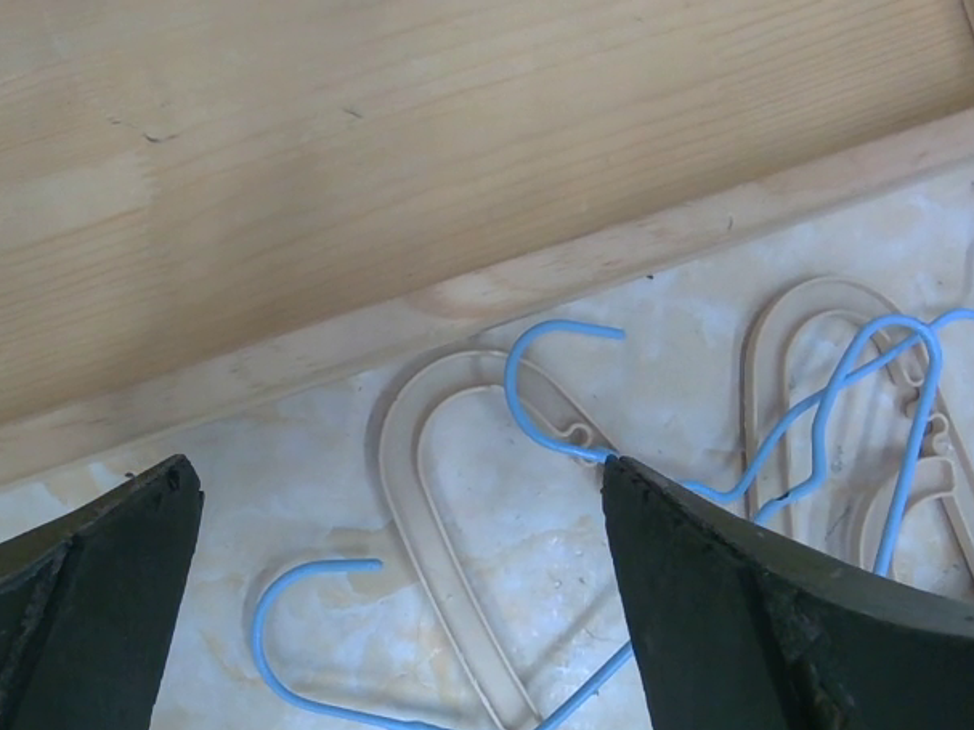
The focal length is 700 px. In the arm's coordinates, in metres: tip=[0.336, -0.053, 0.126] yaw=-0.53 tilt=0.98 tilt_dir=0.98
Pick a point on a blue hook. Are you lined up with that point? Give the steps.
Blue hook: pixel (259, 624)
Going straight down, the gripper lands at: (372, 468)
Offset right in the picture ≈ -0.041 m
Offset up in the picture ≈ -0.055 m
Picture right, in the arm's axes = (cos(yaw), sin(yaw)) = (cos(-0.53), sin(-0.53)) = (0.863, -0.506)
Picture up, in the arm's axes = (-sin(yaw), cos(yaw)) = (0.506, 0.863)
Move = offset right × picture right + offset up × picture up = -0.041 × (0.863, -0.506) + (-0.055) × (0.506, 0.863) = (-0.063, -0.027) m
Target = tip + move = (0.336, -0.053) + (-0.063, -0.027) = (0.273, -0.080) m
Distance to move = √((-0.063)² + (-0.027)²) = 0.069 m
Lined up (within 0.02 m)? 0.069 ≥ 0.02, so no
